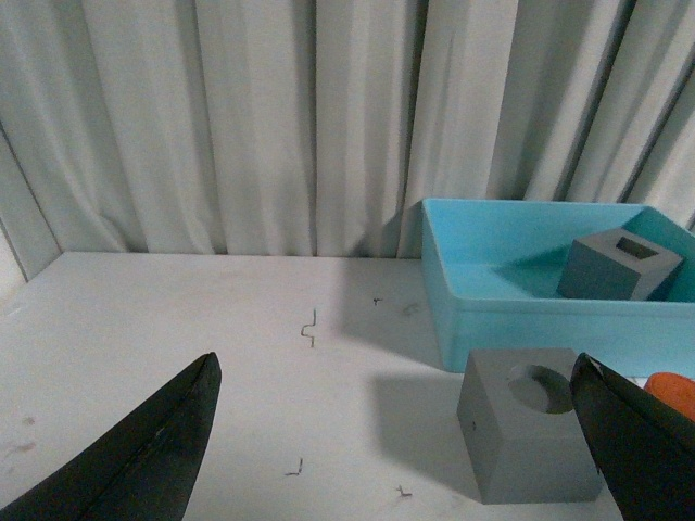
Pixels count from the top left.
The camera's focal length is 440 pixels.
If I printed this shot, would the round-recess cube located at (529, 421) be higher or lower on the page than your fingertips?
lower
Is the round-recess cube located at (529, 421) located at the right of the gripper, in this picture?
yes
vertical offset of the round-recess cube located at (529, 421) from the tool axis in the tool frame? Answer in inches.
down: 7.0 inches
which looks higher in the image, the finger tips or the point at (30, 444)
the finger tips
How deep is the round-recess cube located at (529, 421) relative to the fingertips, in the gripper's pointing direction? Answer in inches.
5.2 inches
